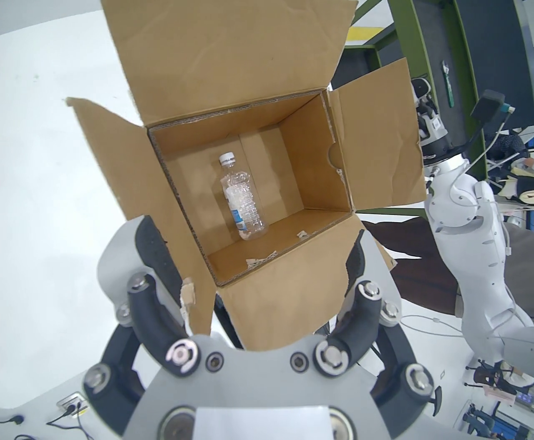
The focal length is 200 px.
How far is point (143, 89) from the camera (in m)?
0.204
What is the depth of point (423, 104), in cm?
34.0
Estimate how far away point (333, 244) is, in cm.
35.4
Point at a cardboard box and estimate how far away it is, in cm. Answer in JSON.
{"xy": [238, 77], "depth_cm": 24.7}
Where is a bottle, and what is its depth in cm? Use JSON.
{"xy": [236, 182], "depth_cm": 40.4}
